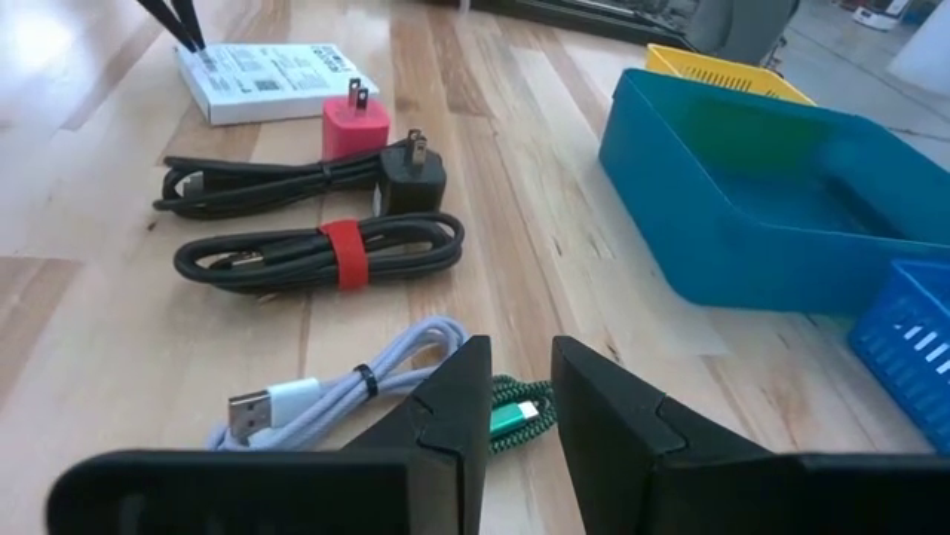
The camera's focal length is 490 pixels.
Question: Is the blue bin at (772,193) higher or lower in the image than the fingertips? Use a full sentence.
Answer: The blue bin at (772,193) is higher in the image.

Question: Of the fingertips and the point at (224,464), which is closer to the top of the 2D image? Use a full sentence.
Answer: The fingertips are closer to the top edge than the point at (224,464).

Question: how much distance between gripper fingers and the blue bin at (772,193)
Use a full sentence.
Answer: The straight-line distance between the gripper tips and the blue bin at (772,193) is 16.1in.

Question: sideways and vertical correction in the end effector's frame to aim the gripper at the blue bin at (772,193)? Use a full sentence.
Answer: To center the blue bin at (772,193) on the tool axis, the gripper moves 9.8in right and 1.2in down.

